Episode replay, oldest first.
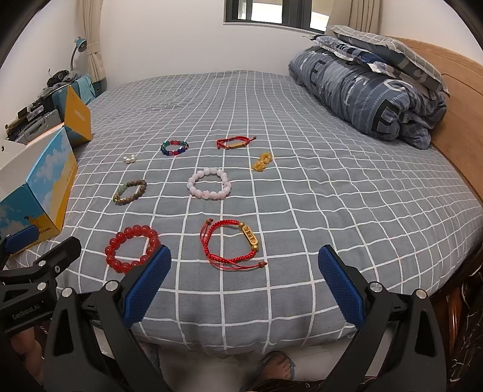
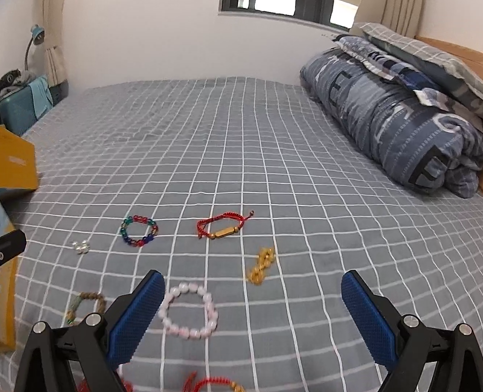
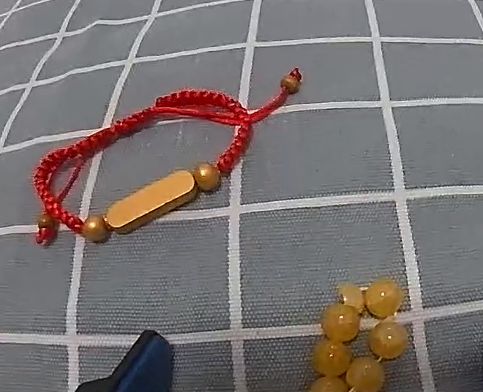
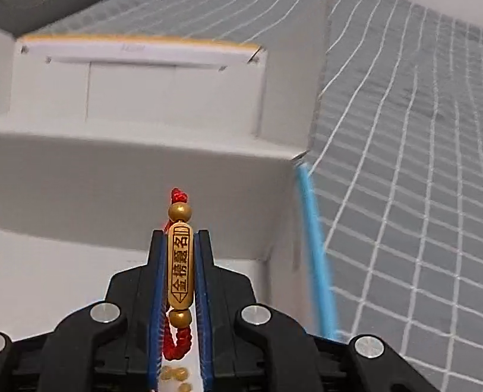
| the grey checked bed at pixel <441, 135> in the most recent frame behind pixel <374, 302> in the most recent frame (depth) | 23 centimetres |
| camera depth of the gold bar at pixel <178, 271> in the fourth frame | 11 centimetres |
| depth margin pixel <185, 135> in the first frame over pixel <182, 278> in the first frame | 25 centimetres |
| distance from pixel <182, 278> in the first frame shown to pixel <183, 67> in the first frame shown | 132 centimetres |
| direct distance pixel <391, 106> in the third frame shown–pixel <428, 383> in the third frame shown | 9 centimetres |
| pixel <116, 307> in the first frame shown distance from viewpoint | 5 centimetres |
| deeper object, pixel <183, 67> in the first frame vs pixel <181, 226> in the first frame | pixel <183, 67> in the first frame |
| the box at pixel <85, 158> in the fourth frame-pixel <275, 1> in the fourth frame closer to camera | the box at pixel <85, 158> in the fourth frame |
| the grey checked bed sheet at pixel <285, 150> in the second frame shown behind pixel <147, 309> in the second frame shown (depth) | 51 centimetres |
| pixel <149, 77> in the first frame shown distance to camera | 100 centimetres |
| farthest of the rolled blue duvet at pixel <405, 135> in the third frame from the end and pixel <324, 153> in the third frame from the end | pixel <324, 153> in the third frame from the end |
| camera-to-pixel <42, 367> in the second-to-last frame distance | 11 centimetres |
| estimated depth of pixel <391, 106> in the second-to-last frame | 14 centimetres |
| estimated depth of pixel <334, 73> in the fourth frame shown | 64 centimetres |
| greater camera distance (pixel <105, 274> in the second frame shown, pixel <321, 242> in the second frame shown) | pixel <321, 242> in the second frame shown |
